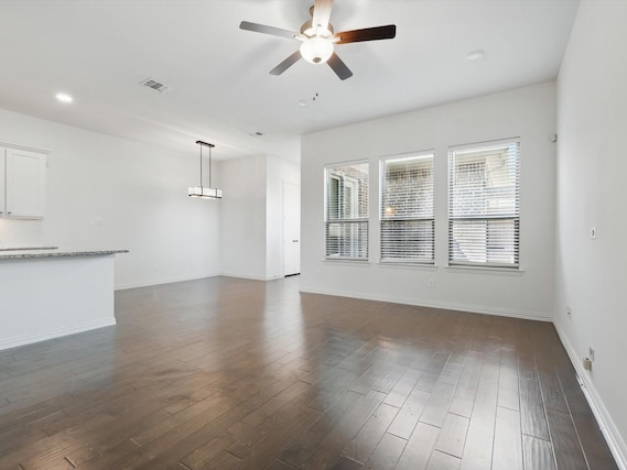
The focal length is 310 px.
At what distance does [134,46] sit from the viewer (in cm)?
325

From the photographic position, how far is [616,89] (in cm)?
183

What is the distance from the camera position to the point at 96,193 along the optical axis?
6.08m

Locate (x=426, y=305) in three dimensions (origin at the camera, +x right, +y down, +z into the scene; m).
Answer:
(1.78, 1.11, 4.92)

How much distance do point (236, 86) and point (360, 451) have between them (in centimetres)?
422

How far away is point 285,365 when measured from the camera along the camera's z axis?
2.74m

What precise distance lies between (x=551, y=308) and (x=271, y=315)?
369cm

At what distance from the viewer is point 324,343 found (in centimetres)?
329

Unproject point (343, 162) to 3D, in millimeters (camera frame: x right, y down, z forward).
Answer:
(547, -1346, 5763)

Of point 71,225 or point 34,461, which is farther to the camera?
point 71,225

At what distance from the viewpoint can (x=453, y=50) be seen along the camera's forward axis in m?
3.36

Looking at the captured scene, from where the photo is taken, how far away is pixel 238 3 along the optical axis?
269cm

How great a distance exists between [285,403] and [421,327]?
2308 mm

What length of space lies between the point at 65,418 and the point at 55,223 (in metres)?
4.86

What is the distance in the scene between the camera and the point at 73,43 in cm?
318

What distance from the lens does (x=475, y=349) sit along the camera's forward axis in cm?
318

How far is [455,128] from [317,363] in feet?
13.0

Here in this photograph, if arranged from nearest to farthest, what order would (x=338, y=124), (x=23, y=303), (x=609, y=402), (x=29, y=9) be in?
(x=609, y=402) → (x=29, y=9) → (x=23, y=303) → (x=338, y=124)

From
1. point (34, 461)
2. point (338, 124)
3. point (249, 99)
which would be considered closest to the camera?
point (34, 461)

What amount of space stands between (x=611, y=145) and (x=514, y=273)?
9.14 feet

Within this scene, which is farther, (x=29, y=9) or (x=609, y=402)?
(x=29, y=9)

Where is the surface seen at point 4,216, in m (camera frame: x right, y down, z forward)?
(-4.74, -0.29, 4.71)

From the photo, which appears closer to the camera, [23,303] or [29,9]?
[29,9]
